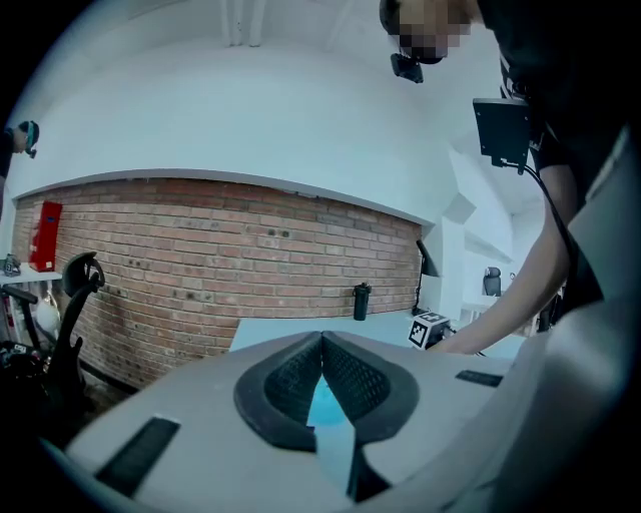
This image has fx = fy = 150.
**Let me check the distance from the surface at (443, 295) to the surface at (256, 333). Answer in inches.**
~47.0 in.

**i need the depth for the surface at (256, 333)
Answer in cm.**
~54.4 cm.

